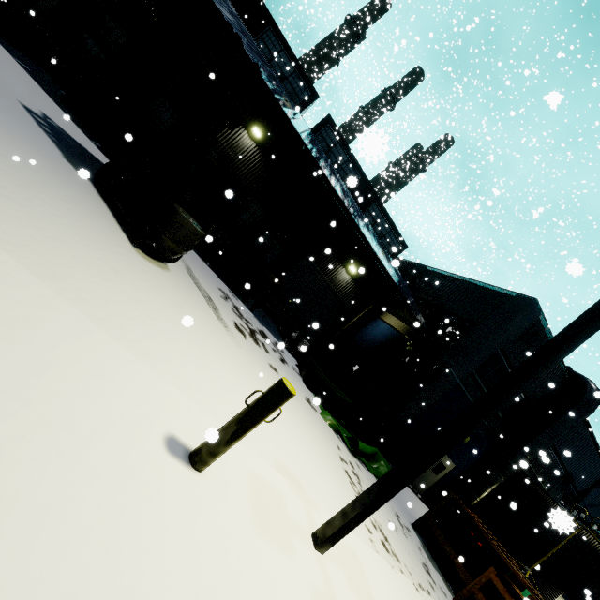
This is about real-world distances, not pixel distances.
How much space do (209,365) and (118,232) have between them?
3216 millimetres

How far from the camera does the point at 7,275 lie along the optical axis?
99.2 inches

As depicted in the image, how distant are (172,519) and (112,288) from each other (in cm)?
310

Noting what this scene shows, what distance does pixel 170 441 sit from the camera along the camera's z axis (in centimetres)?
280

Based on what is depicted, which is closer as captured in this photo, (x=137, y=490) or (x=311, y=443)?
(x=137, y=490)

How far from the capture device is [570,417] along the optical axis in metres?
15.4

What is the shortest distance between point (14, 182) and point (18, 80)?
235 inches

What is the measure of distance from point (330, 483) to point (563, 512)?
4.34 m

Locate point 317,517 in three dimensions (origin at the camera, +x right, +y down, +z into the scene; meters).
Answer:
(0.24, 3.04, 4.18)

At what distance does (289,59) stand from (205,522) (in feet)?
73.1

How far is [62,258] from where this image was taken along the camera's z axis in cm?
364

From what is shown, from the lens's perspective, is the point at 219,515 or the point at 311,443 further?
the point at 311,443

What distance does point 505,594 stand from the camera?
7211mm

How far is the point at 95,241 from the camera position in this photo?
472 centimetres

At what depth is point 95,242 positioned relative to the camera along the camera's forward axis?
15.4 ft

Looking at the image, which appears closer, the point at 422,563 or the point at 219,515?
the point at 219,515

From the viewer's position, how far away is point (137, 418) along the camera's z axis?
2.64m

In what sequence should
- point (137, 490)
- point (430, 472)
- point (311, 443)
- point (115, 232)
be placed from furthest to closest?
point (430, 472), point (311, 443), point (115, 232), point (137, 490)

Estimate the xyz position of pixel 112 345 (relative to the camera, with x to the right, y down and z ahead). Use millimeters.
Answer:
(-1906, 463, 3057)

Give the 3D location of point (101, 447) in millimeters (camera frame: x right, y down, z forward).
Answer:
(-1425, 1061, 2156)

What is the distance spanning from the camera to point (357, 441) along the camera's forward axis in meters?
10.1

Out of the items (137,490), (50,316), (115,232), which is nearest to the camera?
(137,490)

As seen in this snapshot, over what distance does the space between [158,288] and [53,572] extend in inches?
183
